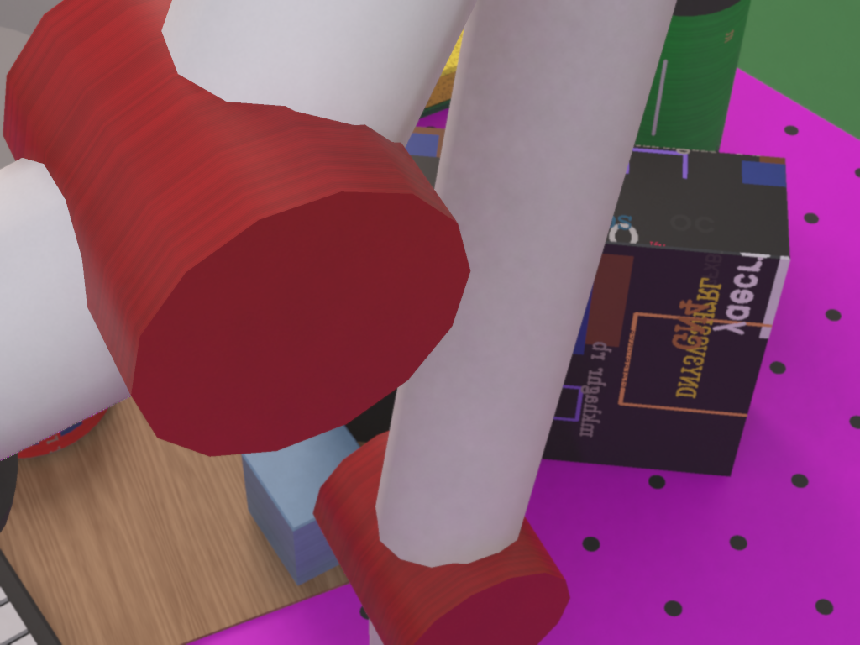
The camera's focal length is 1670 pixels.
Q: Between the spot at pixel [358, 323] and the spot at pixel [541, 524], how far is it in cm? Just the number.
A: 51.2
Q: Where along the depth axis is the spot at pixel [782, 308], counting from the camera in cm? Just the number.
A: 86.7
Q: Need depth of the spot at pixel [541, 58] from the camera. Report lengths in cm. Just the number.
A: 37.2
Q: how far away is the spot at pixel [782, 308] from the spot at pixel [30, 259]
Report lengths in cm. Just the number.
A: 64.0
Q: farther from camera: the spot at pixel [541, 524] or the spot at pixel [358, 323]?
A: spot at pixel [541, 524]
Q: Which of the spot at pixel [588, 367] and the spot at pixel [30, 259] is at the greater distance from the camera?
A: spot at pixel [588, 367]
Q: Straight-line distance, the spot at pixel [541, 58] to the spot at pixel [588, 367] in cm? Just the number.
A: 38.2
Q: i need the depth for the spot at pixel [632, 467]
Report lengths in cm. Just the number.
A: 79.8
